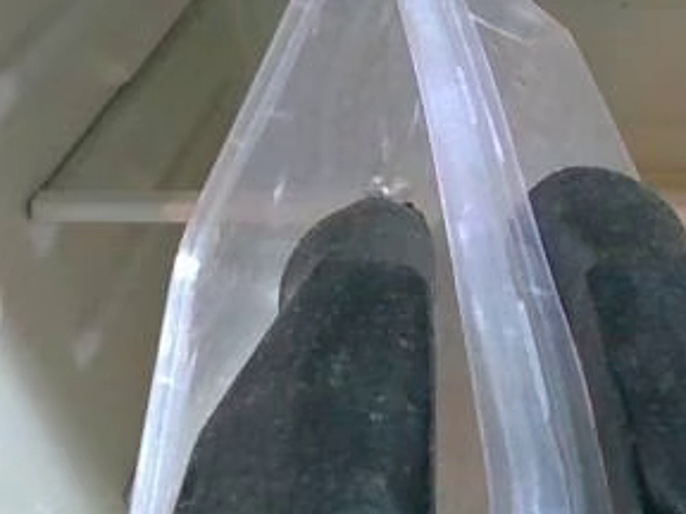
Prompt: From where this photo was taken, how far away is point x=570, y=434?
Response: It's about 2.7 inches away.

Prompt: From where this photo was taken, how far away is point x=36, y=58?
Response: It's about 14.9 inches away.

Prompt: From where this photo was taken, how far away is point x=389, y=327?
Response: It's about 2.7 inches away.

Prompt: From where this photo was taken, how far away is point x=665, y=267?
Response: It's about 2.8 inches away.

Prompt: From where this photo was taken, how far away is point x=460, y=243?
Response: It's about 3.4 inches away.

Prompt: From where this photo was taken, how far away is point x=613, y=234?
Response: It's about 3.0 inches away.

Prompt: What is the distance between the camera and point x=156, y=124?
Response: The depth is 19.0 inches.

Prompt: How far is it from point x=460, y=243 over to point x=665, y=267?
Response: Roughly 0.8 inches.

